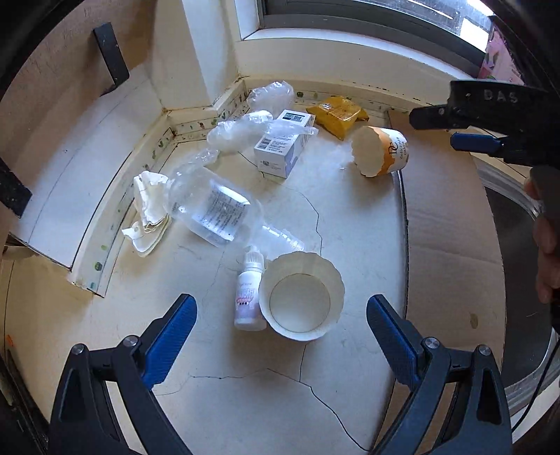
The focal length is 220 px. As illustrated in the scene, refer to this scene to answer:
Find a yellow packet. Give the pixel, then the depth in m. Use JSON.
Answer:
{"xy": [337, 114], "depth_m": 0.241}

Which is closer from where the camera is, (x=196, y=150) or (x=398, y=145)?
(x=398, y=145)

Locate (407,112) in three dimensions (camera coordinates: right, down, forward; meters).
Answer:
(0.209, -0.203, 0.262)

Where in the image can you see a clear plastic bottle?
(217, 209)

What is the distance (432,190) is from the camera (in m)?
0.201

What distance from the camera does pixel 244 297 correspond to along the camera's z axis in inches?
6.06

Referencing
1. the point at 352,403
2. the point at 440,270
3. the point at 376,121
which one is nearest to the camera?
the point at 352,403

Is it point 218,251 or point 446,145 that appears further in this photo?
point 446,145

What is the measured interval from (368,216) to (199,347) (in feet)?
0.647

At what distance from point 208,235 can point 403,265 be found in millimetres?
183

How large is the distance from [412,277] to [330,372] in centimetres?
10.7

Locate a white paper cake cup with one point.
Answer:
(300, 298)

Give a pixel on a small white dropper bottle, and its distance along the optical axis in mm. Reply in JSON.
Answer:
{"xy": [247, 296], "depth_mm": 154}

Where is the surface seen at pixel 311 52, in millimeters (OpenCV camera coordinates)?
(48, -271, 229)

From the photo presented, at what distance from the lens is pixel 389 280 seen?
0.562ft

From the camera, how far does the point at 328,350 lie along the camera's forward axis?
0.496ft

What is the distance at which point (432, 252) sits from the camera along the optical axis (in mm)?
170

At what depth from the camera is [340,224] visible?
198 millimetres

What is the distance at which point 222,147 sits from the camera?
21.9cm

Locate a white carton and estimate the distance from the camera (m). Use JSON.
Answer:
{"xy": [281, 147], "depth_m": 0.202}

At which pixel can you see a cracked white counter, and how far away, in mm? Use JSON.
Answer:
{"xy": [244, 391], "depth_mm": 140}

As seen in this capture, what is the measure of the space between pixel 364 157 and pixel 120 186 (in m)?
0.285

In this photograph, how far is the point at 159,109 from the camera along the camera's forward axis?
0.804 ft
